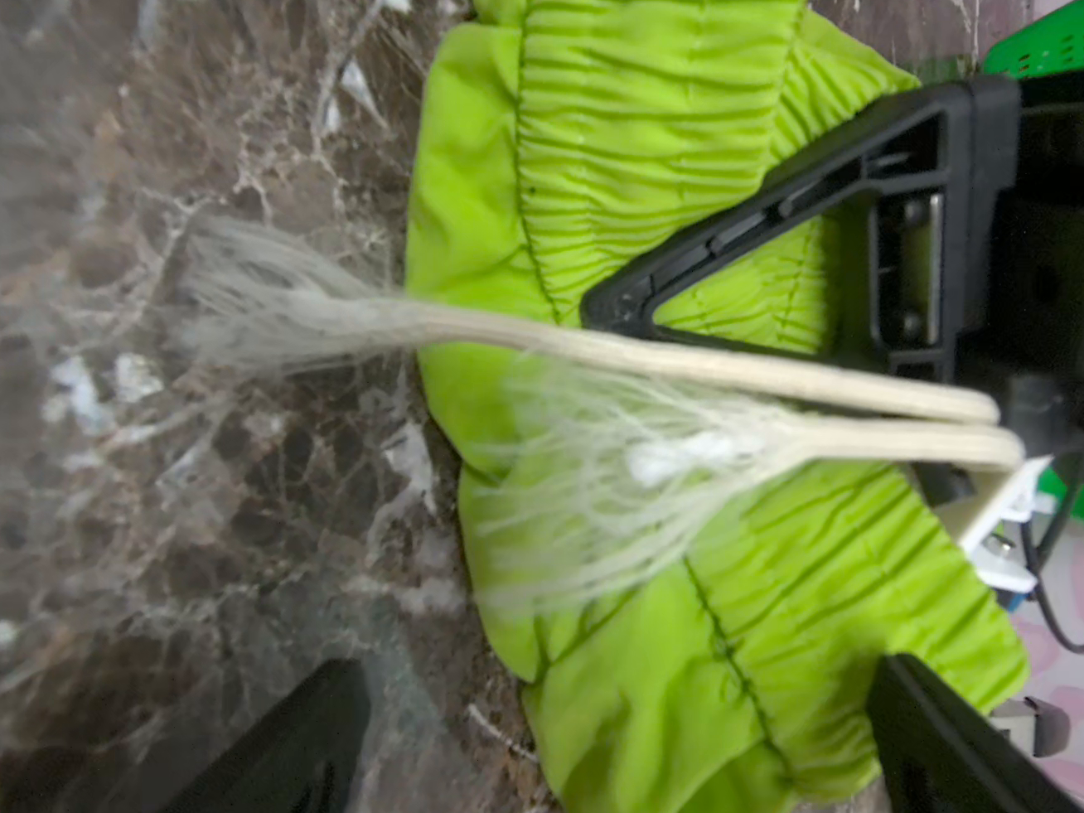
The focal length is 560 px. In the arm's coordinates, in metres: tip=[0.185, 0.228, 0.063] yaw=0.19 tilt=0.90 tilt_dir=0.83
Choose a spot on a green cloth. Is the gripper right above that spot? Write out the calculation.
Green cloth: at (649, 66)
Spot straight below the gripper: (493, 622)
Error right in the picture ≈ 0.009 m
Error up in the picture ≈ 0.104 m
Picture right, in the arm's axes = (cos(yaw), sin(yaw)) = (cos(0.19), sin(0.19)) = (0.982, 0.189)
Picture up, in the arm's axes = (-sin(yaw), cos(yaw)) = (-0.189, 0.982)
Move = error right * picture right + error up * picture up = 0.009 * (0.982, 0.189) + 0.104 * (-0.189, 0.982) = (-0.011, 0.104) m
New position = tip + move = (0.185, 0.228) + (-0.011, 0.104) = (0.174, 0.332) m
Distance to move = sqrt((-0.011)^2 + 0.104^2) = 0.105 m
Lined up (within 0.02 m)? 0.105 >= 0.02, so no
